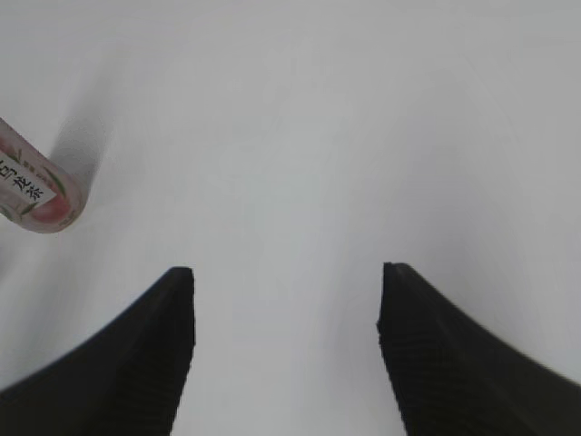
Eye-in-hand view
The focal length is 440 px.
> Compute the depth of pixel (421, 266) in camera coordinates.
The depth is 0.374 metres.
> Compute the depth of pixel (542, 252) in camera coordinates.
The depth is 0.366 metres.
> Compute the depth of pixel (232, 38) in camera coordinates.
The depth is 0.531 metres.
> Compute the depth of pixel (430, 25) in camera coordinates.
The depth is 0.488 metres.
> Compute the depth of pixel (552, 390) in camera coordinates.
The depth is 0.066 metres.
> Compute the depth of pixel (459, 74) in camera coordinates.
The depth is 0.455 metres.
